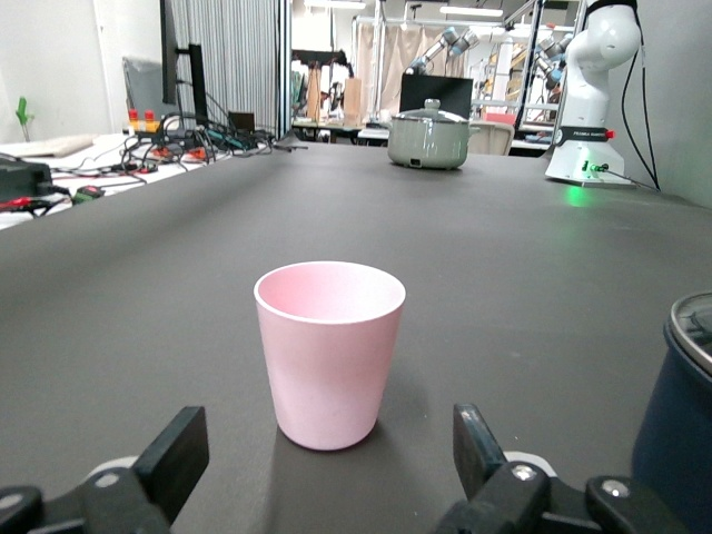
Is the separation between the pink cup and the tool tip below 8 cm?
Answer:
yes
